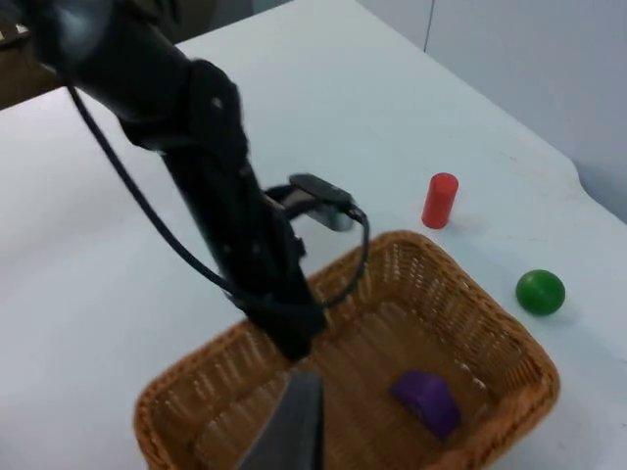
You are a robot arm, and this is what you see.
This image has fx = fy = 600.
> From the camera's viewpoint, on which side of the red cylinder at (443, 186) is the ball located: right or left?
right
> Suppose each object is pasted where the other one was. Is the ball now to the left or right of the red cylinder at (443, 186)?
left
